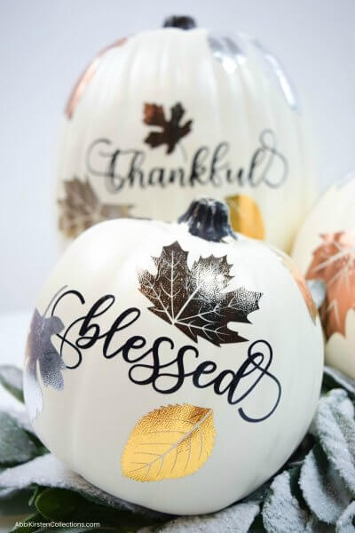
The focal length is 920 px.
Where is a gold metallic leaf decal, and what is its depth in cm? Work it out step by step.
Location: (169, 443)
Opposite edges: (122, 470), (212, 417)
Span in pixels = sqrt((212 - 122)**2 + (470 - 417)**2) = 104 px
Physical span ~ 6.7 cm
Depth = focal length * physical span / span in pixels = 920 * 6.7 / 104 = 59.3 cm
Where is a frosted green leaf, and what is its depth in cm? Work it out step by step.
Location: (216, 521)
Opposite edges: (156, 530), (258, 512)
Span in pixels = sqrt((258 - 156)**2 + (530 - 512)**2) = 104 px
Physical span ~ 6.9 cm
Depth = focal length * physical span / span in pixels = 920 * 6.9 / 104 = 61.0 cm
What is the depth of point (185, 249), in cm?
61.8
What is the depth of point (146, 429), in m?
0.586
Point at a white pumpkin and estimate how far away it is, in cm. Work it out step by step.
Location: (173, 360)
Opposite edges: (128, 221), (221, 506)
Span in pixels = sqrt((221 - 128)**2 + (506 - 221)**2) = 300 px
Physical span ~ 19.6 cm
Depth = focal length * physical span / span in pixels = 920 * 19.6 / 300 = 60.1 cm
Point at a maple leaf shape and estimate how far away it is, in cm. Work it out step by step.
Location: (197, 296)
Opposite edges: (144, 270), (249, 322)
Span in pixels = sqrt((249 - 144)**2 + (322 - 270)**2) = 117 px
Physical span ~ 7.6 cm
Depth = focal length * physical span / span in pixels = 920 * 7.6 / 117 = 59.8 cm
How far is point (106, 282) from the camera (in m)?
0.606
